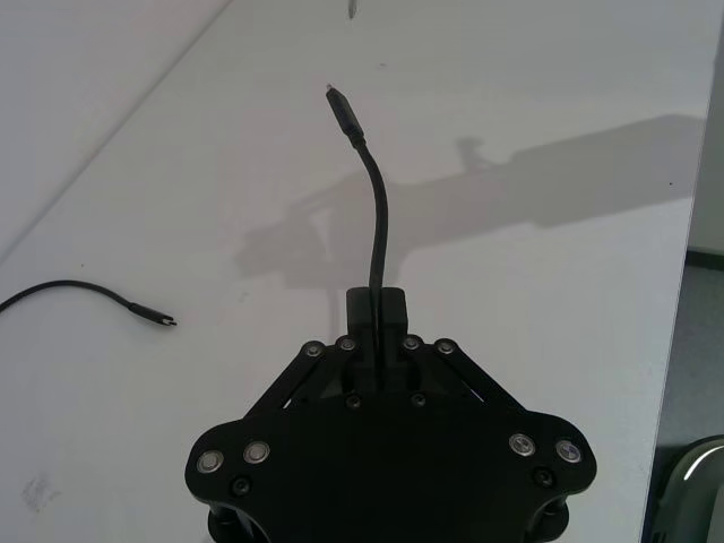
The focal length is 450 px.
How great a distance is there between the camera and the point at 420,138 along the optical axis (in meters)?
0.37

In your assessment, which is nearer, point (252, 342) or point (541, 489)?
point (541, 489)

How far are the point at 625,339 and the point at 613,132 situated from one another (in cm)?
17.0

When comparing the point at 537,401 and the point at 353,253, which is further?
the point at 353,253

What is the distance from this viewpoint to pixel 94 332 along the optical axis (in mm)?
322

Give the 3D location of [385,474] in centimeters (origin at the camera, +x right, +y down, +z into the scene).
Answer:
(0.5, 4.5, 10.0)

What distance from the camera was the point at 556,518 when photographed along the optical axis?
102 mm

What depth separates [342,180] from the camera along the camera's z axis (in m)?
0.37

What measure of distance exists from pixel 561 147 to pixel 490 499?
29.9 cm

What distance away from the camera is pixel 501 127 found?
1.169ft

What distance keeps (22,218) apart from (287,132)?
0.866 ft

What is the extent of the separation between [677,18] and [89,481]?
0.58 metres

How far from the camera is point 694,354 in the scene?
1002 millimetres

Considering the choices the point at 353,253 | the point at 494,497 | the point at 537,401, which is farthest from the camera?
the point at 353,253

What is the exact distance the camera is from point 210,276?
0.33 metres

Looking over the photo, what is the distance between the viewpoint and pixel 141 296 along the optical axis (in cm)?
33.1

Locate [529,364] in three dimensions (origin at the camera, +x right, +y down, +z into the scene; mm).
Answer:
(92, 50, 243)

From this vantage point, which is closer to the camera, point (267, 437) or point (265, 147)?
point (267, 437)

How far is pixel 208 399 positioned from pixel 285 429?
18.4 centimetres

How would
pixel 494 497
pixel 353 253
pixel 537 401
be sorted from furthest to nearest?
pixel 353 253, pixel 537 401, pixel 494 497

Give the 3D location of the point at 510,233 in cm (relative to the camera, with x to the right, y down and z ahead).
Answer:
(9.9, -2.6, 29.5)

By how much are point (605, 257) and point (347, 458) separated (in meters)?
0.23

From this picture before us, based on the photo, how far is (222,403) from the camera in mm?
270
